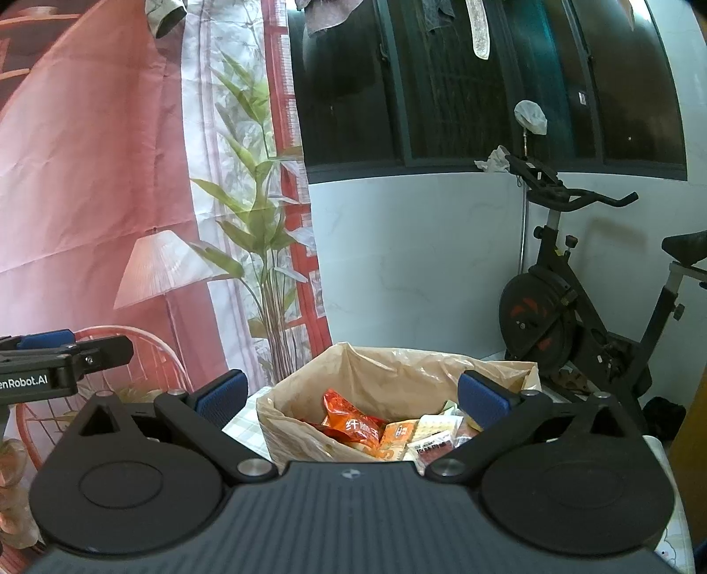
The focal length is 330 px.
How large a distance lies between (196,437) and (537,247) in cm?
177.2

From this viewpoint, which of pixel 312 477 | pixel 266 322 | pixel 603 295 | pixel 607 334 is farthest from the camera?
pixel 603 295

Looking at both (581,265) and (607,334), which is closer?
(607,334)

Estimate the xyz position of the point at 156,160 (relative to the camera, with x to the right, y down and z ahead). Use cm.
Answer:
(-38.2, -25.9, 52.5)

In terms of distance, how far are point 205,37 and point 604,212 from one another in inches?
60.38

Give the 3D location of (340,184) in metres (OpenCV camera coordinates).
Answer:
(-0.043, -0.415, 1.226)

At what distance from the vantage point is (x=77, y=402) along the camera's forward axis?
0.410 meters

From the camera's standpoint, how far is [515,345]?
142.8 centimetres

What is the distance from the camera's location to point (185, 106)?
0.555m

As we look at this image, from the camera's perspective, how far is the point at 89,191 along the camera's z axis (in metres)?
0.420

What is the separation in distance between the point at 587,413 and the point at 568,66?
6.190 ft

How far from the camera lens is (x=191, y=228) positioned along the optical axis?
0.617m

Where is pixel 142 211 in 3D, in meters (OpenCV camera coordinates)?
(-0.395, -0.153, 0.516)

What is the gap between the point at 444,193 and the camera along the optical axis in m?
1.372

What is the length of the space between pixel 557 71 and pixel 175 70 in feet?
5.766

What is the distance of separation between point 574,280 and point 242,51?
1.347m

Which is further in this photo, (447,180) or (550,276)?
(447,180)

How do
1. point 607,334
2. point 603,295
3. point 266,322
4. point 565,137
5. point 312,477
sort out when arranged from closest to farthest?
point 312,477
point 266,322
point 607,334
point 603,295
point 565,137

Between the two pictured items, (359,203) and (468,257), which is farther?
(468,257)

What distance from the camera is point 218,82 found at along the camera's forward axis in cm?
61.3

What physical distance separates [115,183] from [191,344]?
36.4 cm

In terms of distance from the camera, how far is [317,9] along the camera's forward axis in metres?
0.785

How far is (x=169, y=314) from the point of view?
587 mm
